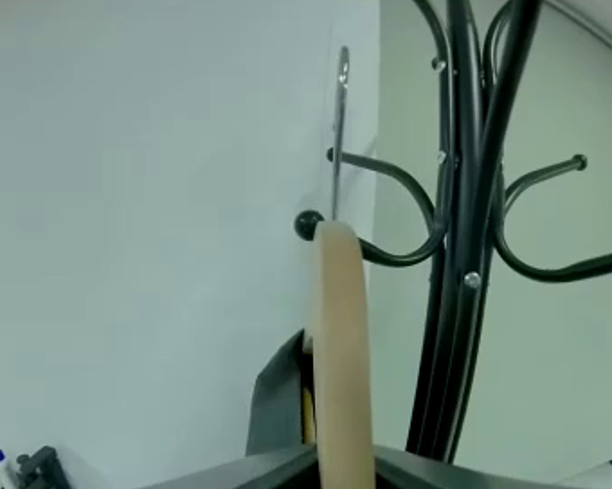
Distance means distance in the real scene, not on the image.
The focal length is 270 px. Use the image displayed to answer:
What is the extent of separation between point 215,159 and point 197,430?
0.50 m

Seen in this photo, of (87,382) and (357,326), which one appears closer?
(357,326)

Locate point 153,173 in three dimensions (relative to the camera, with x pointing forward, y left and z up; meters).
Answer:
(0.477, 0.271, 0.137)

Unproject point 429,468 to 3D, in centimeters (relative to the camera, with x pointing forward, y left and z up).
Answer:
(6.1, -3.9, -6.9)

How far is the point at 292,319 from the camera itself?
1.454 feet

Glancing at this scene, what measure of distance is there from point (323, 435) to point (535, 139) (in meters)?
0.93

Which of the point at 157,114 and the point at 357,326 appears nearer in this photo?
the point at 357,326

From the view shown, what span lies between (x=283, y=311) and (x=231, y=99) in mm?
397

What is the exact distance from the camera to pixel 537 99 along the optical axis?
648mm

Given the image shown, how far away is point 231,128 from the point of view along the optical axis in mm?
490

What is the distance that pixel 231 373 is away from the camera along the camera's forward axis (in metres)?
0.43

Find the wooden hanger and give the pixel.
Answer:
(342,439)

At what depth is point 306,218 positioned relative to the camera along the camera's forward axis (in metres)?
0.19

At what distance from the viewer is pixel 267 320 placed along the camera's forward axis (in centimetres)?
44.5

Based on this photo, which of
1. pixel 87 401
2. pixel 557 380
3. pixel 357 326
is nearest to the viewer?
pixel 357 326

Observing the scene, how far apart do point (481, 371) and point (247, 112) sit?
2.596ft

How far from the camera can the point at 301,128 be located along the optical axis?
0.49 meters

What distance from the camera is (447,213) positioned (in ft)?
0.65
